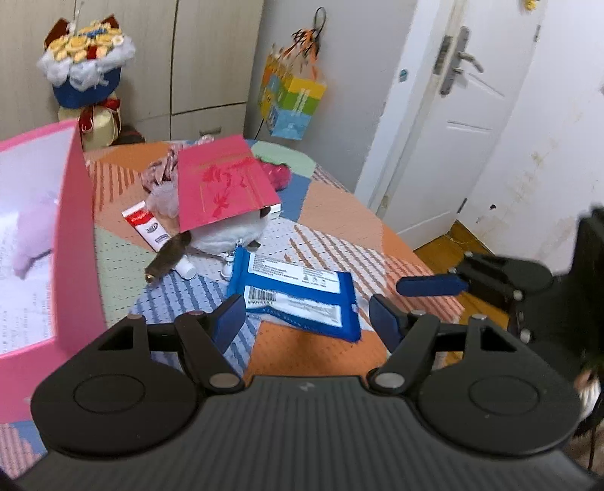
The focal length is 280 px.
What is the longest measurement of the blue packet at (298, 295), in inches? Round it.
Around 5 in, longest side.
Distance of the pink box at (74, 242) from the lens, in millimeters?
The camera is 160 mm from the pink box at (74, 242).
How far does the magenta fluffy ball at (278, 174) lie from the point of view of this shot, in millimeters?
Around 379 mm.
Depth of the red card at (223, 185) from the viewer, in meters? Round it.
I'd estimate 0.26 m.
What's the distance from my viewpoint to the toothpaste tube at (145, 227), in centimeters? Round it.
Its depth is about 28 cm.
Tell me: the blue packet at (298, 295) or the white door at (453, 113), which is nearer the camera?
It's the blue packet.
